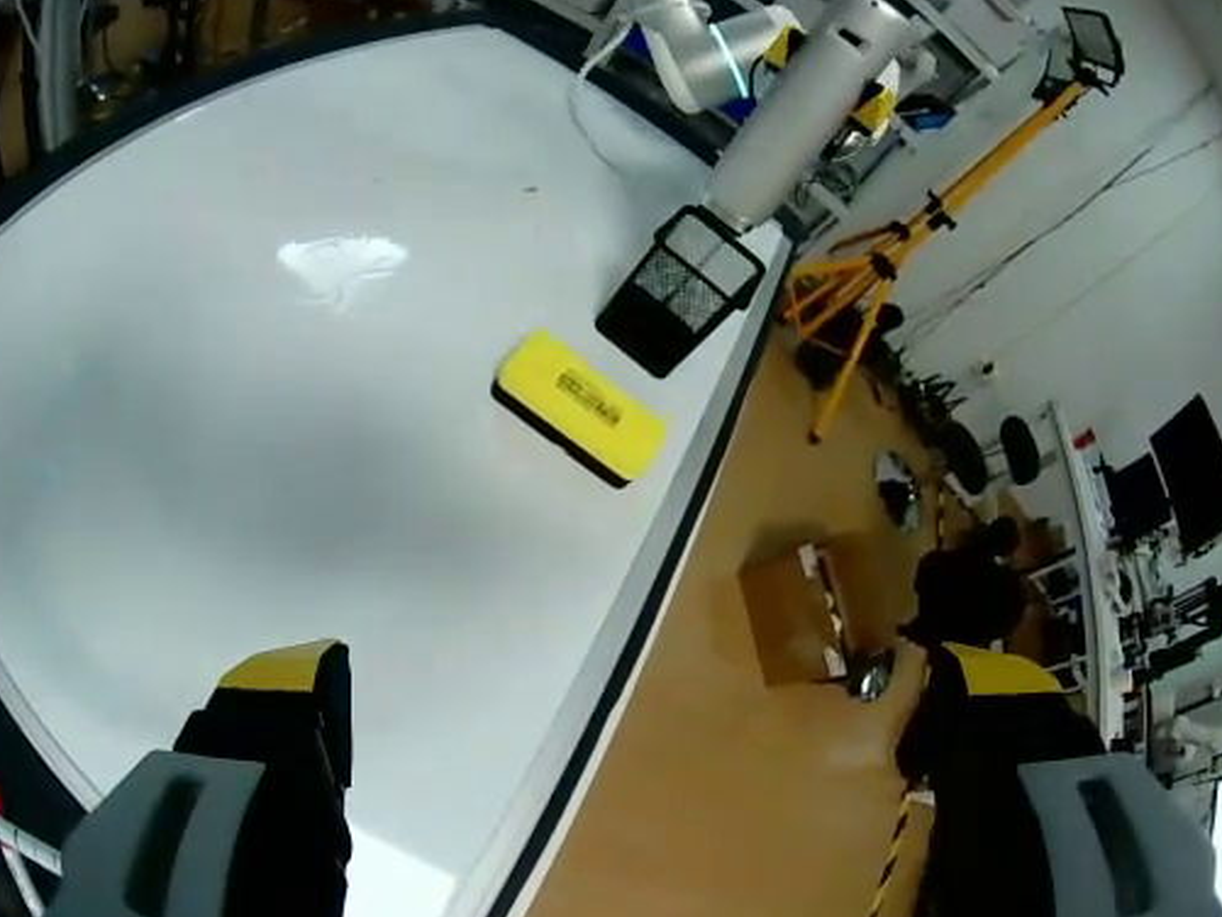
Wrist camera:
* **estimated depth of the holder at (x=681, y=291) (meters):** 0.342
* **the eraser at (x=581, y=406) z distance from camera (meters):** 0.315
